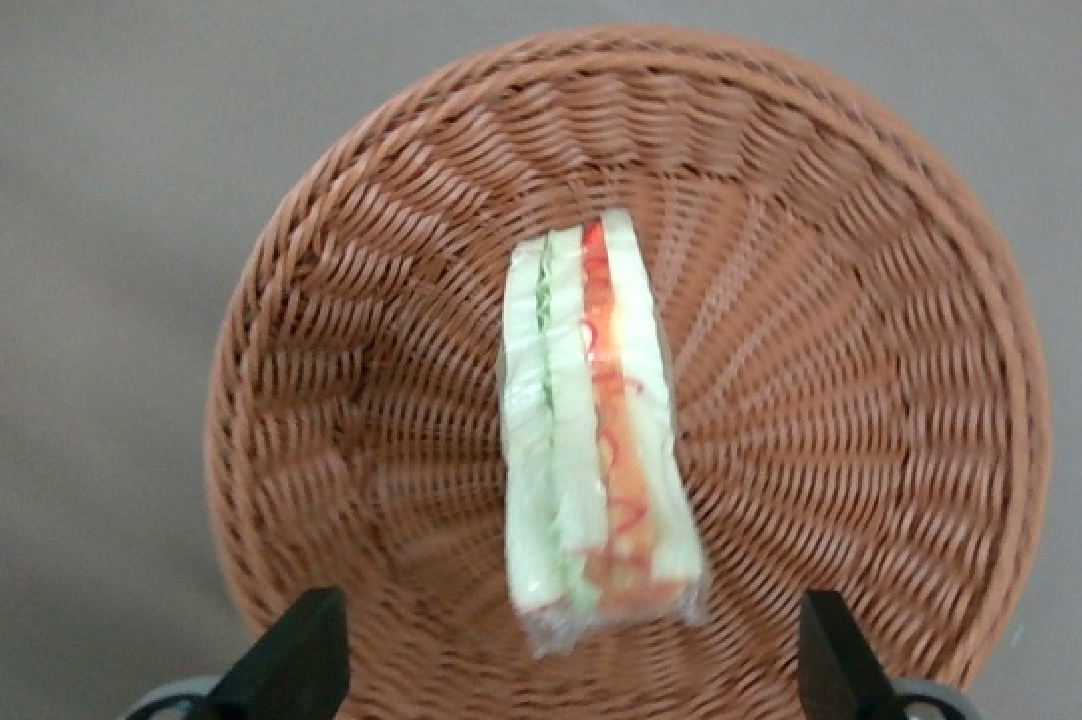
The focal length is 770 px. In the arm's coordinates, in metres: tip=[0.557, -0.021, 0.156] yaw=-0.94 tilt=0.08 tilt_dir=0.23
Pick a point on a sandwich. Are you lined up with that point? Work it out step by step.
Sandwich: pixel (596, 437)
Where the gripper would land: (583, 557)
Error right in the picture ~ 0.003 m
Error up in the picture ~ 0.025 m
Picture right, in the arm's axes = (cos(yaw), sin(yaw)) = (cos(-0.94), sin(-0.94)) = (0.590, -0.808)
Picture up, in the arm's axes = (-sin(yaw), cos(yaw)) = (0.808, 0.590)
Move = error right * picture right + error up * picture up = 0.003 * (0.590, -0.808) + 0.025 * (0.808, 0.590) = (0.022, 0.012) m
New position = tip + move = (0.557, -0.021) + (0.022, 0.012) = (0.579, -0.009) m
Distance to move = sqrt(0.022**2 + 0.012**2) = 0.025 m
Lined up (within 0.02 m)? 0.025 >= 0.02, so no
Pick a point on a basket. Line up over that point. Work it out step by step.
Basket: pixel (376, 266)
Where the gripper would land: (583, 557)
Error right in the picture ~ -0.078 m
Error up in the picture ~ 0.074 m
Picture right, in the arm's axes = (cos(yaw), sin(yaw)) = (cos(-0.94), sin(-0.94)) = (0.590, -0.808)
Picture up, in the arm's axes = (-sin(yaw), cos(yaw)) = (0.808, 0.590)
Move = error right * picture right + error up * picture up = -0.078 * (0.590, -0.808) + 0.074 * (0.808, 0.590) = (0.014, 0.107) m
New position = tip + move = (0.557, -0.021) + (0.014, 0.107) = (0.571, 0.086) m
Distance to move = sqrt(0.014**2 + 0.107**2) = 0.108 m
Lined up before moving (within 0.02 m)? 0.108 >= 0.02, so no
